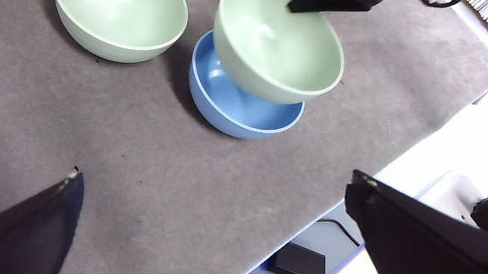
To reach the blue bowl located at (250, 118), the hand has to go right.
Ignoring sideways offset, the blue bowl is ahead of the fingertips along the approach axis by 30.2 centimetres.
